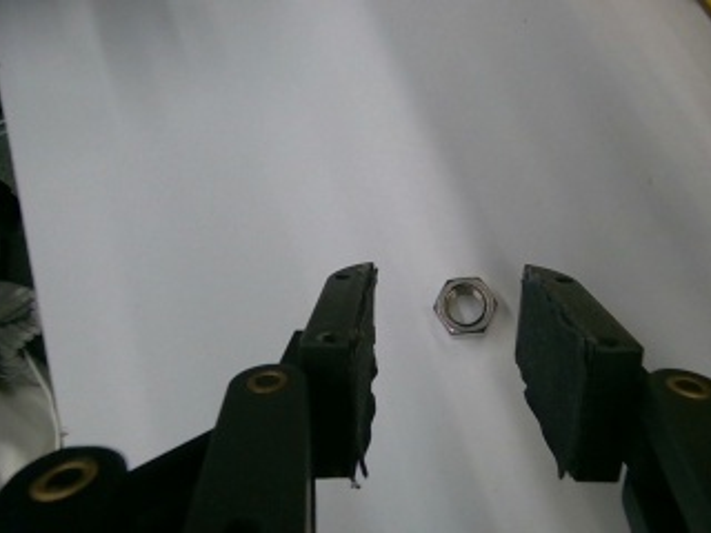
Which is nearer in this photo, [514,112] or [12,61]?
[514,112]

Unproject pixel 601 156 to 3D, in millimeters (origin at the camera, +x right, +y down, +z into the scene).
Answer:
(99, -45, 187)

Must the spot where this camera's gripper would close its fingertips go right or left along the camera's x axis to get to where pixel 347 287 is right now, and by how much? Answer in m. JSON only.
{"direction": "left", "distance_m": 0.020}

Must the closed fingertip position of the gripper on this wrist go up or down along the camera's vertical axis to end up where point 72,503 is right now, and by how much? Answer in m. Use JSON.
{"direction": "down", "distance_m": 0.018}

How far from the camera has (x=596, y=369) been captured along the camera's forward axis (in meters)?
0.07

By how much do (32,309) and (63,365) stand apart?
128mm

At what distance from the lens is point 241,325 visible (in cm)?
20.6

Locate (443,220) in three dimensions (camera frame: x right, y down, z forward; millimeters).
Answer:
(36, -19, 196)

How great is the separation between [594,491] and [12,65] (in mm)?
350

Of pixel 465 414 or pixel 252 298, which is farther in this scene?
pixel 252 298

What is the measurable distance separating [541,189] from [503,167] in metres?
0.02

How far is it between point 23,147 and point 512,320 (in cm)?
25.7

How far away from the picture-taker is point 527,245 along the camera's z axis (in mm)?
185

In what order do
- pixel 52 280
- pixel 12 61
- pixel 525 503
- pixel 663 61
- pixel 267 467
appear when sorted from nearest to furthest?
pixel 267 467 < pixel 525 503 < pixel 663 61 < pixel 52 280 < pixel 12 61

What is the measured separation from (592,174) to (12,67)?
0.31 meters

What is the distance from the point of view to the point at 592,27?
20.3cm

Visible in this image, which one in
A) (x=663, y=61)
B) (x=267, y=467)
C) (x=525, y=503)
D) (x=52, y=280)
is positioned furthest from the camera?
(x=52, y=280)

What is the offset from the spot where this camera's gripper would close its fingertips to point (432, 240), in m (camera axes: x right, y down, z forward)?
(0.012, -0.017, 0.084)

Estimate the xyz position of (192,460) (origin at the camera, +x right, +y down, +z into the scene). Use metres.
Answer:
(-0.021, 0.025, 0.065)

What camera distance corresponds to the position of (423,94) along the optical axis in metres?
0.21

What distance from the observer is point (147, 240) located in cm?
23.0

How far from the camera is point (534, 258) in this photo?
0.18 m

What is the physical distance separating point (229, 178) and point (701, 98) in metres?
0.20

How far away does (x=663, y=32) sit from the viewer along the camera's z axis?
19.4cm

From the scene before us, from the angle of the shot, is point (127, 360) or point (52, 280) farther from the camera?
point (52, 280)

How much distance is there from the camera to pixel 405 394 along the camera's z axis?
18.1 cm

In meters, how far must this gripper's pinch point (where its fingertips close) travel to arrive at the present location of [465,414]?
0.08
